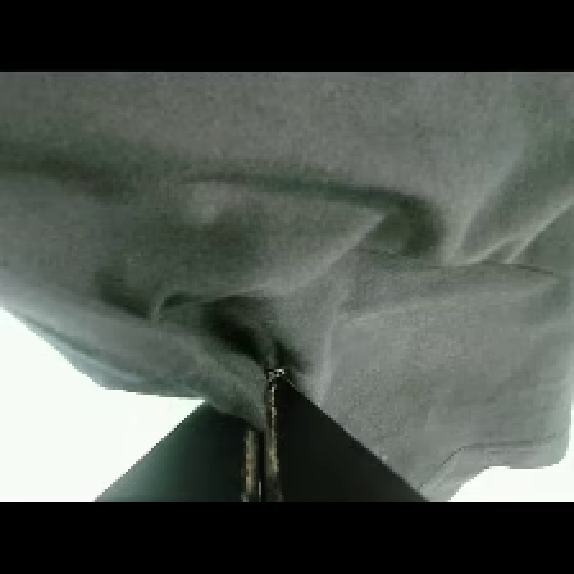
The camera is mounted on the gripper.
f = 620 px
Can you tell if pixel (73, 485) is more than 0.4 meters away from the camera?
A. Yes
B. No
B
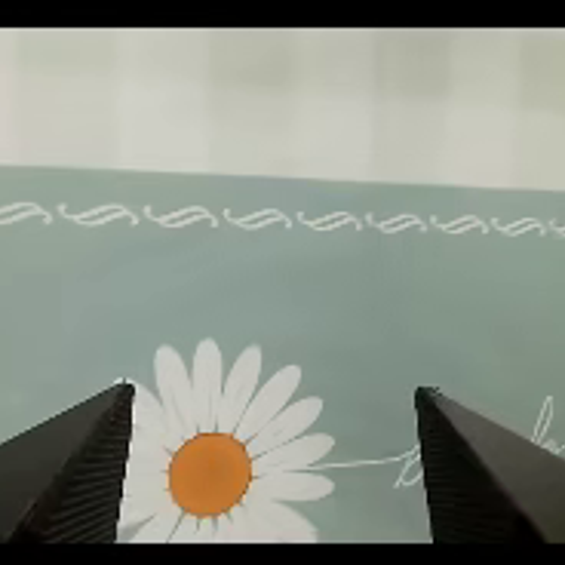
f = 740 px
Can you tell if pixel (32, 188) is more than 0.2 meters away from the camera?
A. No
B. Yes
B
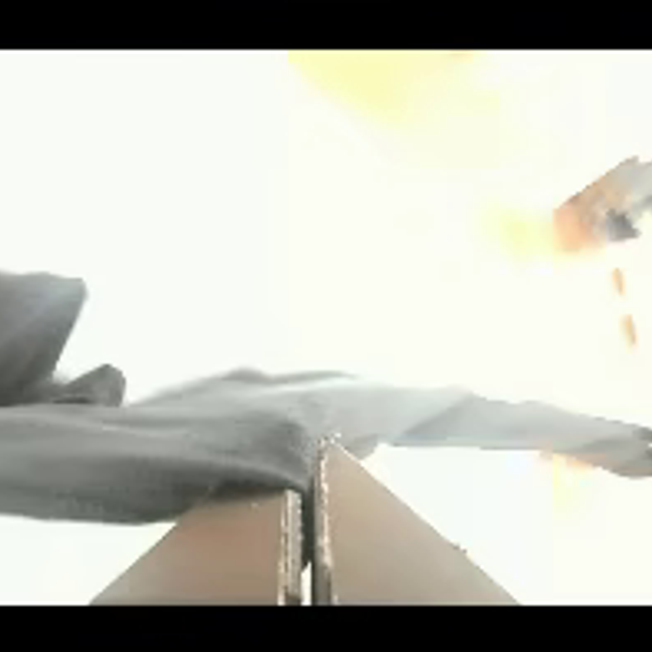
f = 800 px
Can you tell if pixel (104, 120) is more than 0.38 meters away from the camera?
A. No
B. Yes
B
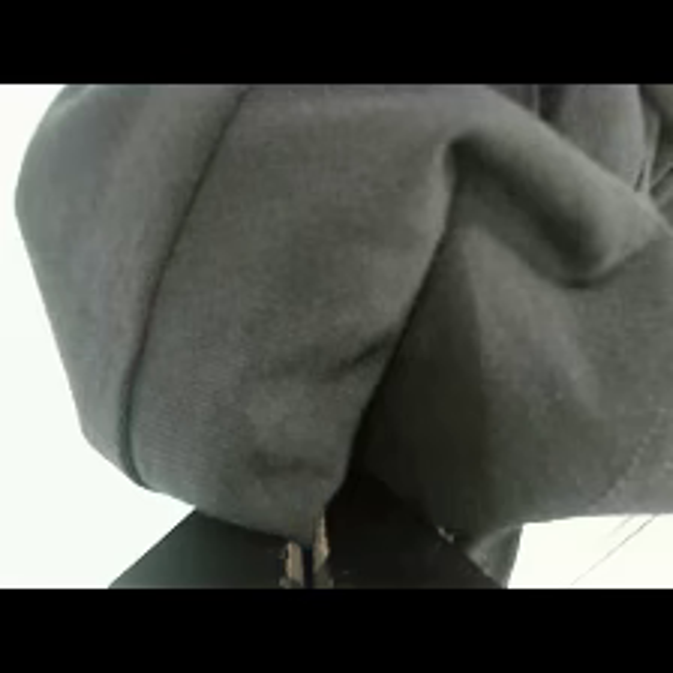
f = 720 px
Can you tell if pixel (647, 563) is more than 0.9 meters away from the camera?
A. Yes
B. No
B
